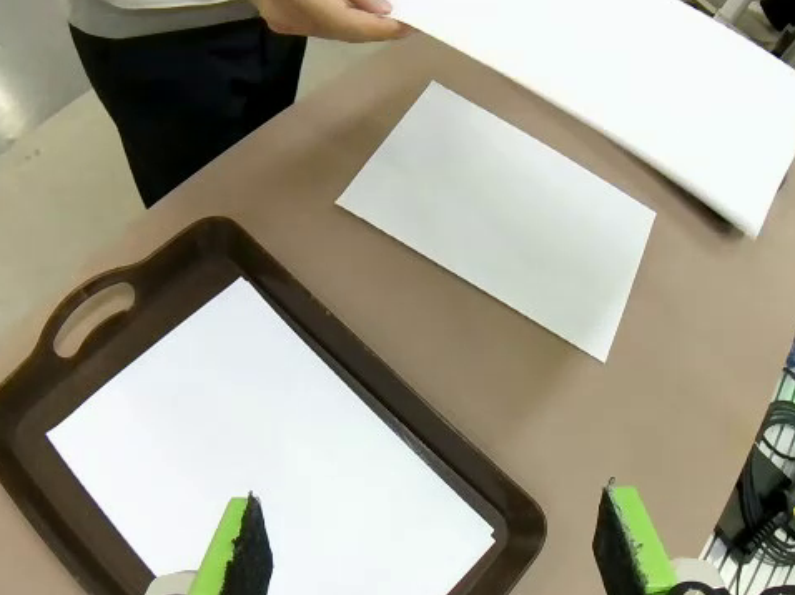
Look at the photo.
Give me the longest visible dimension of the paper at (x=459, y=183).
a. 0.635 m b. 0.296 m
b. 0.296 m
